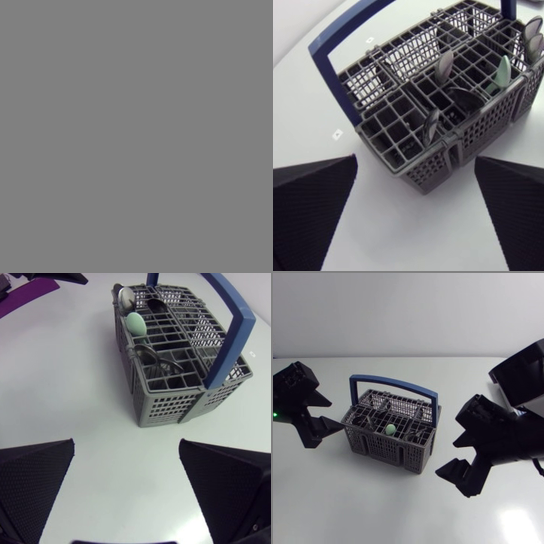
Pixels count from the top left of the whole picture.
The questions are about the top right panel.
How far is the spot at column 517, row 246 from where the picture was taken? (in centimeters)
7.3 cm.
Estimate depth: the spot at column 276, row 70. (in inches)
19.9 in.
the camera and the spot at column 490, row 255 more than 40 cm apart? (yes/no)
No.
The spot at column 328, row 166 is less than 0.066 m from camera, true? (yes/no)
No.
